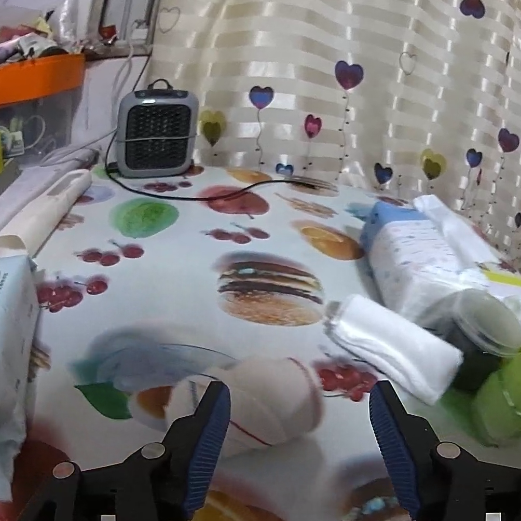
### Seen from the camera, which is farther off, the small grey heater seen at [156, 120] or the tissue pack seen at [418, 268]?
small grey heater

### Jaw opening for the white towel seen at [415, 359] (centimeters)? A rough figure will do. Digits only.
4

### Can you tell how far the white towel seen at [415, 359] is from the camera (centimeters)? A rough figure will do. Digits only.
22

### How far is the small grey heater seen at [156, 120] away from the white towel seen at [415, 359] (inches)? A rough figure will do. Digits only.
17

